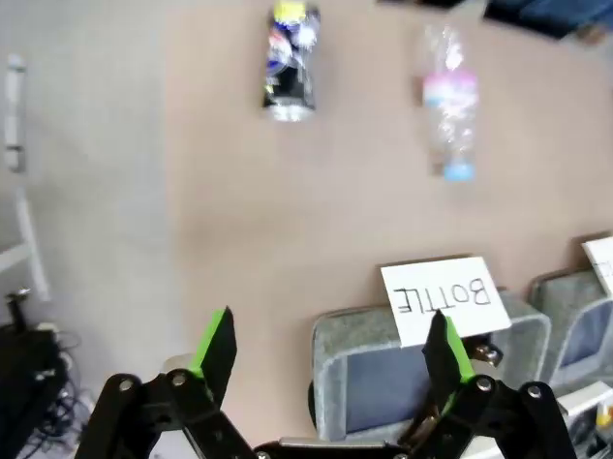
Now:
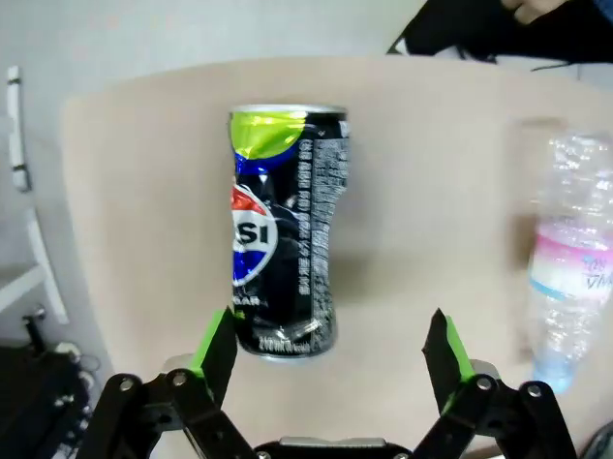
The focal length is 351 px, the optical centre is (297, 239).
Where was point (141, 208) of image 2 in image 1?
[175, 84]
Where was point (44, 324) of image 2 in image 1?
[26, 304]
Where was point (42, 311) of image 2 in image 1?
[25, 291]
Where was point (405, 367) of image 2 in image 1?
[317, 183]
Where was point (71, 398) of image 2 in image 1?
[52, 372]
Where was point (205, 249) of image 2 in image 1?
[206, 104]
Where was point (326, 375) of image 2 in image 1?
[269, 180]
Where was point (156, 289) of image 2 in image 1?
[178, 124]
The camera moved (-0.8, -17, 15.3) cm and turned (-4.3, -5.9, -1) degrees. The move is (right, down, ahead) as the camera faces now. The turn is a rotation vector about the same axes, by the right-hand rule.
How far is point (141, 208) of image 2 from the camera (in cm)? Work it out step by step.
Same point in image 1: (175, 84)
Lens distortion: too large to triangulate
Estimated depth ≈ 16.9 cm
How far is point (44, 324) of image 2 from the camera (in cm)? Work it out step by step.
Same point in image 1: (26, 304)
Lens distortion: too large to triangulate
Estimated depth ≈ 103.6 cm
